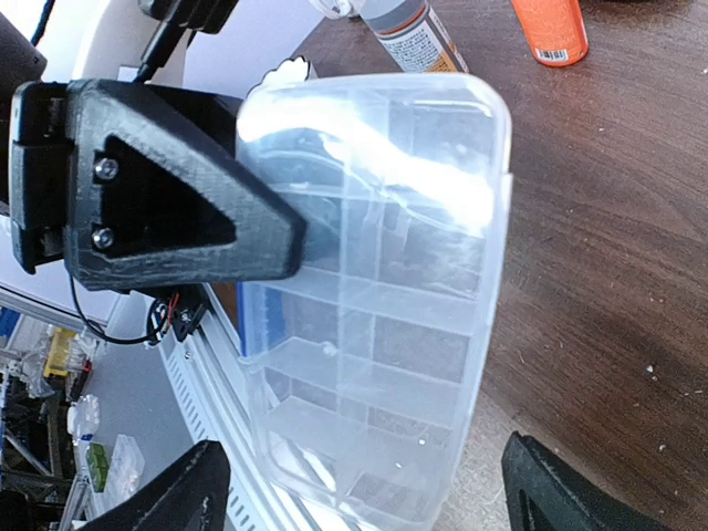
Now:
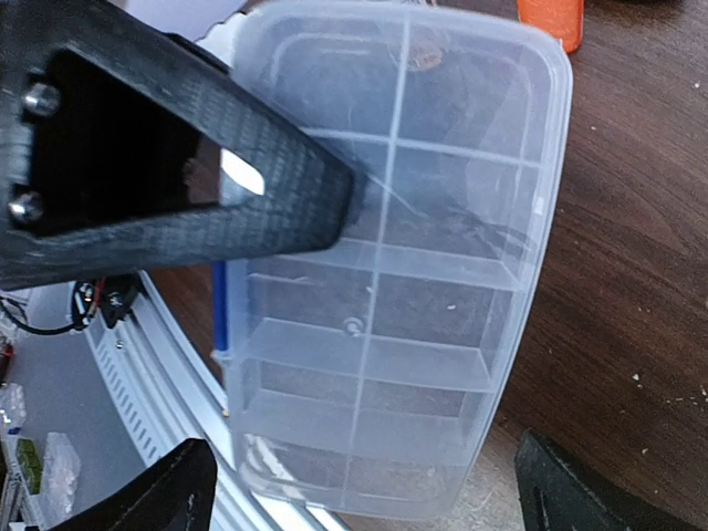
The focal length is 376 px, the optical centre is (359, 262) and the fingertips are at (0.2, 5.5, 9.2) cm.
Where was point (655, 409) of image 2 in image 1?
[672, 403]
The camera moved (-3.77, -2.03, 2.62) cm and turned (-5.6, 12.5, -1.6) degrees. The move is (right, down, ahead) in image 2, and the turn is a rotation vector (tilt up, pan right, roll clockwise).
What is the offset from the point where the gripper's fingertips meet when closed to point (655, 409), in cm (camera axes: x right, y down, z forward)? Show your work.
Same point in image 1: (672, 403)
Lens distortion: too large to triangulate
Estimated depth ≈ 15.6 cm
Right of the camera ≈ 16.9 cm
Down from the camera ≈ 8.4 cm
Offset = (right, down, depth) − fingertips = (16.9, 8.4, 15.6) − (0.2, 5.5, 9.2) = (16.7, 2.9, 6.4) cm
Between the fingers? no
